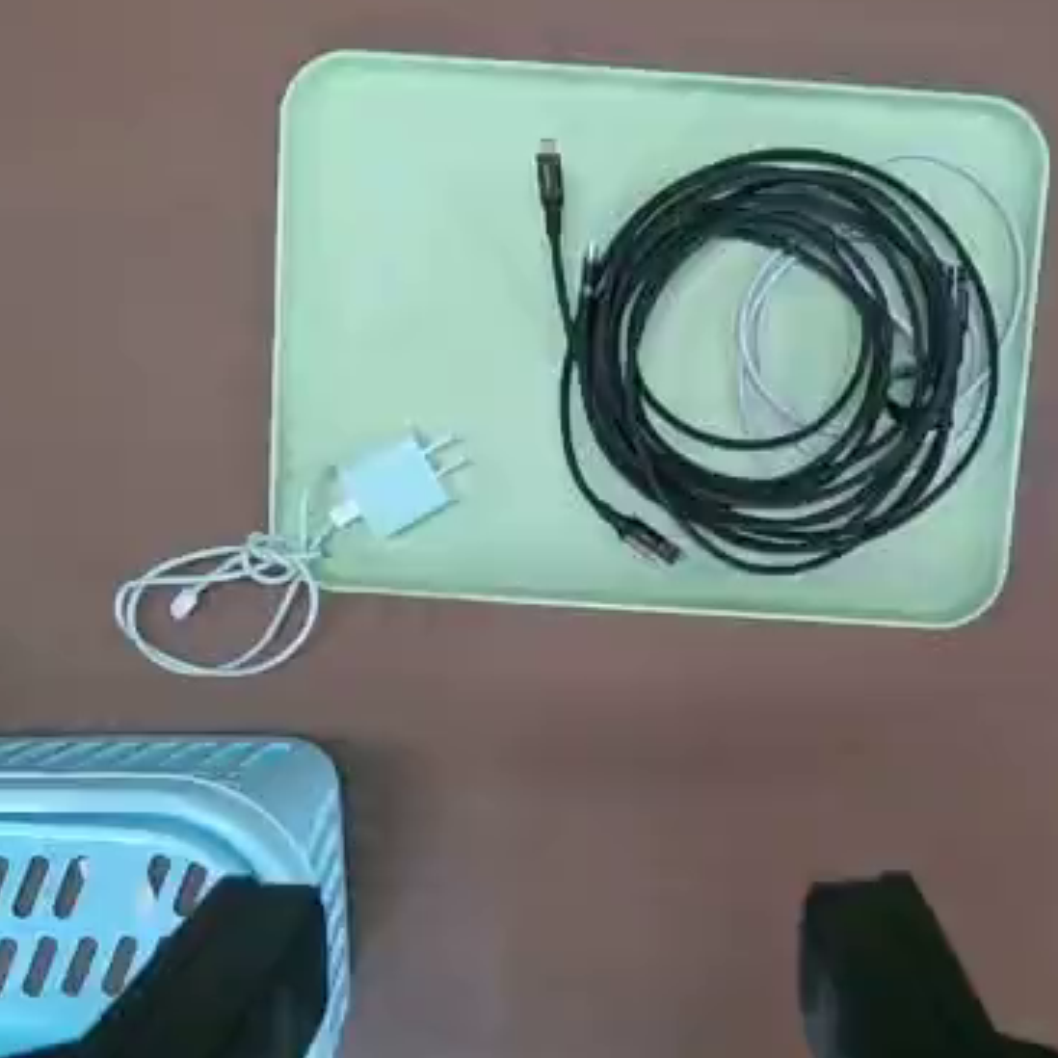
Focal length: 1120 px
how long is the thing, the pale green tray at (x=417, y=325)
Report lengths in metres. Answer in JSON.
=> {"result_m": 0.377}
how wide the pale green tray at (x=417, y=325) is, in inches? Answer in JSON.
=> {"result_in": 10.5}
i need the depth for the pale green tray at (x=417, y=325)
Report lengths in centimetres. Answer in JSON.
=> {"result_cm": 56.3}
